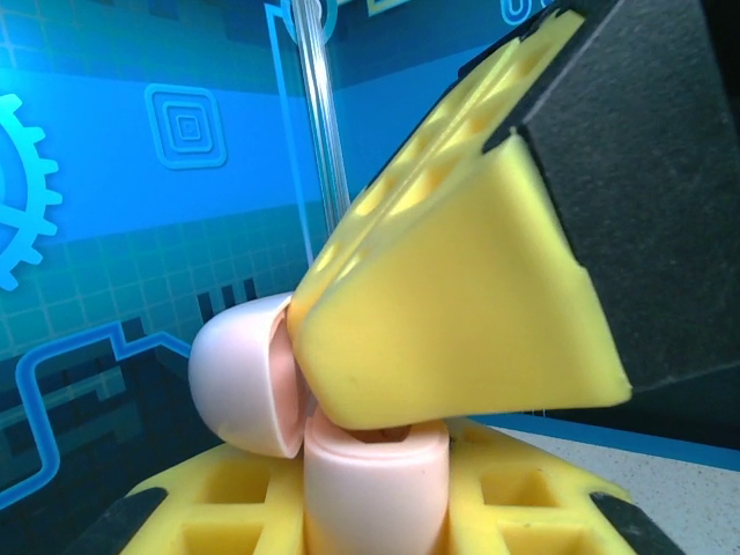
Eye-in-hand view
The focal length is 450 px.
**Question:** From the camera, how far is the spot at (512, 538)?
[A] 8.1 cm [B] 5.2 cm [C] 3.3 cm [D] 12.6 cm
**Answer:** B

**Question:** How far are the lid at (237, 376) and the pink charging case at (372, 491) from each other?
[A] 2.1 cm [B] 3.3 cm
**Answer:** A

**Question:** distance from camera to the lid at (237, 376)?
[A] 5.6 cm [B] 8.0 cm [C] 2.8 cm [D] 4.0 cm
**Answer:** A

**Question:** Looking at this photo, is the spot at (13, 380) farther from the camera than the pink charging case at (372, 491)?
[A] Yes [B] No
**Answer:** A

